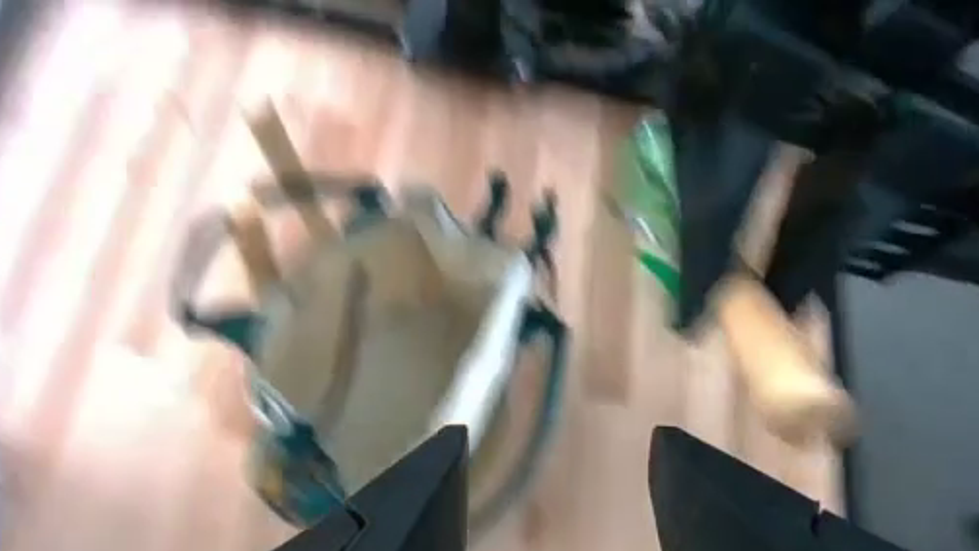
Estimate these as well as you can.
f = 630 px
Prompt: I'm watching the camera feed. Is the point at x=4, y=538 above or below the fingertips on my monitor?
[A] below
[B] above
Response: A

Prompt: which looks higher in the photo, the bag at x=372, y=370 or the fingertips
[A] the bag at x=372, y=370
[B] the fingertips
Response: A

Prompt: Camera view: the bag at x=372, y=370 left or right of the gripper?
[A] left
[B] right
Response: A

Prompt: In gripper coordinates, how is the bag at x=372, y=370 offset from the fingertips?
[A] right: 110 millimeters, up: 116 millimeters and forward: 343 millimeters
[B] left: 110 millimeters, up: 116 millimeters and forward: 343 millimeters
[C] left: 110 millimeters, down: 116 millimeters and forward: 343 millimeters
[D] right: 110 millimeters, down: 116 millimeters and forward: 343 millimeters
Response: C

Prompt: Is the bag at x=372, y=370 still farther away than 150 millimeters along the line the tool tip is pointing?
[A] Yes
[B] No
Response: A

